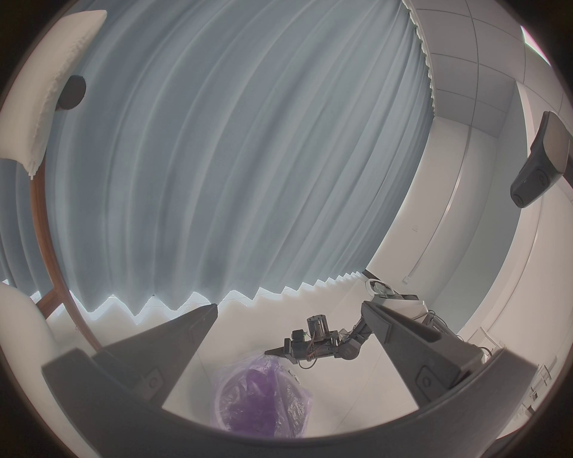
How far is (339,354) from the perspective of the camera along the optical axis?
32.7cm

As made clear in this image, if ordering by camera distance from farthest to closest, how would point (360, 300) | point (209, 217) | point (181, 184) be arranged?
point (360, 300)
point (209, 217)
point (181, 184)

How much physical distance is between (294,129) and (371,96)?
594 millimetres

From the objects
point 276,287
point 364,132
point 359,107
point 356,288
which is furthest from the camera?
point 356,288

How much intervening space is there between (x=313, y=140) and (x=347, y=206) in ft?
1.707

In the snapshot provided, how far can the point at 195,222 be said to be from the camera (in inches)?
19.22

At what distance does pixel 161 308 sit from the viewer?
531 mm

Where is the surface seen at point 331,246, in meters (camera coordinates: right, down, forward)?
(0.330, 0.130, 1.132)

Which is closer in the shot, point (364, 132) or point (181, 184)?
point (181, 184)

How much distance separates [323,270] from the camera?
1.280m

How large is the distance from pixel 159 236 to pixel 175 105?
1.372 feet

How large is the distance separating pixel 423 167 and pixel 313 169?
84.43 inches

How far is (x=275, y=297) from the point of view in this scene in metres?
0.980

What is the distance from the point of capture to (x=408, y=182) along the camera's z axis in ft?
5.394

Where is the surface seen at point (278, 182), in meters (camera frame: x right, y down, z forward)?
(-0.037, -0.199, 0.640)

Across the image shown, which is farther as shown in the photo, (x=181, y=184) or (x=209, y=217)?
(x=209, y=217)

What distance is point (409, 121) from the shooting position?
39.30 inches

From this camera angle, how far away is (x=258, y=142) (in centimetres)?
49.9

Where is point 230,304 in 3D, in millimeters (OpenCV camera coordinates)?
(-309, 410, 765)

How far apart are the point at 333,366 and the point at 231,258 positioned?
74.9 centimetres

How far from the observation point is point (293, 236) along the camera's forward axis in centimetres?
85.0

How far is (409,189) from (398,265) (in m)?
1.085
